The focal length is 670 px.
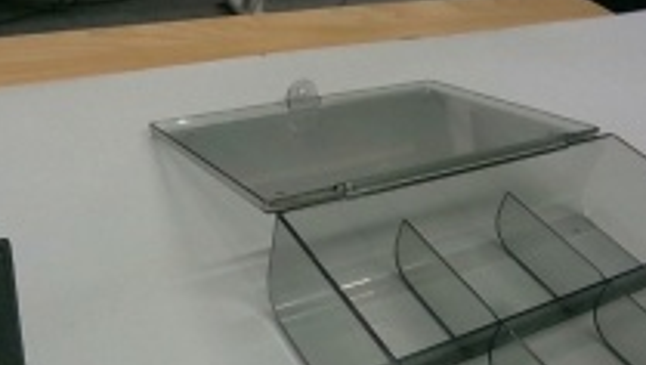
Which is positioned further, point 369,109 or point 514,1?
point 514,1

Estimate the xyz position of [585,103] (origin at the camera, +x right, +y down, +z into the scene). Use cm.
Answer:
(16.9, -5.0, 45.0)

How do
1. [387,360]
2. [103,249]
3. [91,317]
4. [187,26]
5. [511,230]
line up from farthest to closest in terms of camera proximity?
1. [187,26]
2. [511,230]
3. [103,249]
4. [91,317]
5. [387,360]

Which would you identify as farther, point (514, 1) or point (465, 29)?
point (514, 1)

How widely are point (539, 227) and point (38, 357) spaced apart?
207 millimetres

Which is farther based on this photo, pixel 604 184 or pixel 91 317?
pixel 604 184

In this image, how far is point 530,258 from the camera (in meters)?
0.299

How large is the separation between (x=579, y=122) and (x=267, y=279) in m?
0.240

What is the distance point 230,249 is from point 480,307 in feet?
0.336

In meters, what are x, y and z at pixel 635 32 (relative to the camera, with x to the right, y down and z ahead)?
(0.254, -0.121, 0.574)

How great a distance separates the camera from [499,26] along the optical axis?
1.931 ft

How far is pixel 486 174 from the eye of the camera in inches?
11.24

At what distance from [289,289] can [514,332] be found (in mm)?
84

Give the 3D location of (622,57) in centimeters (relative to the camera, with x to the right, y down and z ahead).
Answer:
(22.5, -9.3, 52.7)

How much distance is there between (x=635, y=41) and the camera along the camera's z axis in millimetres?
556

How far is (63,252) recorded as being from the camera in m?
0.257

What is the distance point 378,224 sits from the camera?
0.266m

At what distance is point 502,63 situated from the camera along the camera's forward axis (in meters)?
0.479

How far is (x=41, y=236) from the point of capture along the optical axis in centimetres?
26.2

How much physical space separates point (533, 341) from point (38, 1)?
6.192 feet

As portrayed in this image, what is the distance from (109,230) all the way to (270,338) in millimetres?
84

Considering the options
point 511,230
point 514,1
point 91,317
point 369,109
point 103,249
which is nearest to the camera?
point 91,317

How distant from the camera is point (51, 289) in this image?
0.792ft
